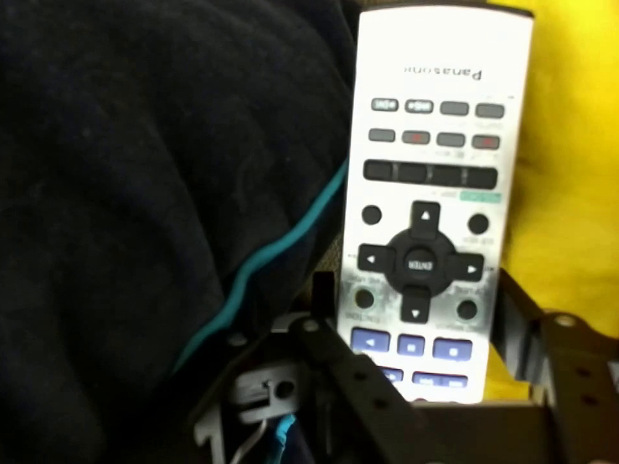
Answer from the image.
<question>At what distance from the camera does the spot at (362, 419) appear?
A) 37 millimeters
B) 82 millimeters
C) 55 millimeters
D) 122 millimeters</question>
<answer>B</answer>
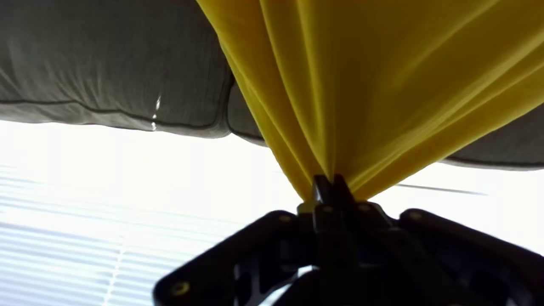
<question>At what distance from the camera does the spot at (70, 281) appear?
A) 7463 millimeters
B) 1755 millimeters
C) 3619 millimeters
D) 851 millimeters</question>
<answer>D</answer>
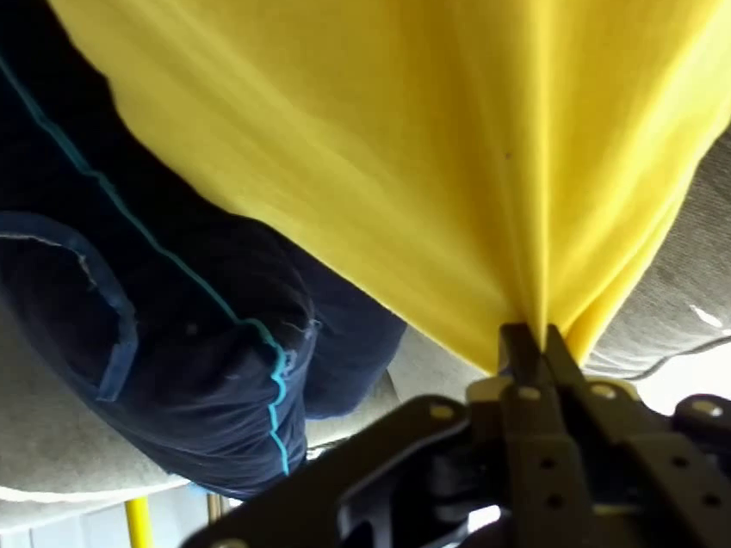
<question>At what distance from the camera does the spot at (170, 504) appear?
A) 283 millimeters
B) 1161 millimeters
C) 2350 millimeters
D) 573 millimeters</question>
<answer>C</answer>
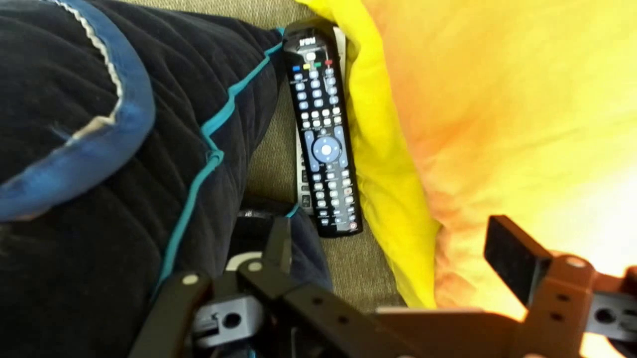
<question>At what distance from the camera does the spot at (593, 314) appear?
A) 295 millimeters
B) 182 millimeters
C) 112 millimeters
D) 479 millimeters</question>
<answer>C</answer>
